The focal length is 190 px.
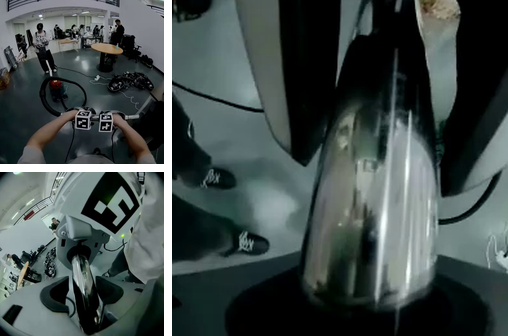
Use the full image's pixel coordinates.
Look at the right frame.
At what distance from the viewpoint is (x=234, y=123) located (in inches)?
42.13

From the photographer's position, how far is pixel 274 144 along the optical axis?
1103 mm

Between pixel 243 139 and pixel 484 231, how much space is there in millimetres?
1858

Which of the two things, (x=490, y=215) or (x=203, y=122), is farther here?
(x=490, y=215)

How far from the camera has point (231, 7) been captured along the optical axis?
50.76 inches

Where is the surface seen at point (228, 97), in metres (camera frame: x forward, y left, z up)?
(1.098, 0.697, 0.420)

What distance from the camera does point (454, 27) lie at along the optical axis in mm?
2250

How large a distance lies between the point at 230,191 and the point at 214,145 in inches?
11.03

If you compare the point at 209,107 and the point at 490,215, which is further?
the point at 490,215

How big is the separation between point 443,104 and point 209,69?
6.282ft

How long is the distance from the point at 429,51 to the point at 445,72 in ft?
1.043

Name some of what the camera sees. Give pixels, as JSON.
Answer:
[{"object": "wand", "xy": [374, 179]}]

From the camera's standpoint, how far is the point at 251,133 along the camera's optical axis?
1.082 meters

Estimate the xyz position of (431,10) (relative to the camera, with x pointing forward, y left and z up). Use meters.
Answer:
(2.019, -1.200, 2.145)

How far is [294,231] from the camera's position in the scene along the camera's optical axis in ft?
3.296

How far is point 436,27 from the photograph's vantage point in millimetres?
2058

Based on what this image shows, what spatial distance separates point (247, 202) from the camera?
0.983 m
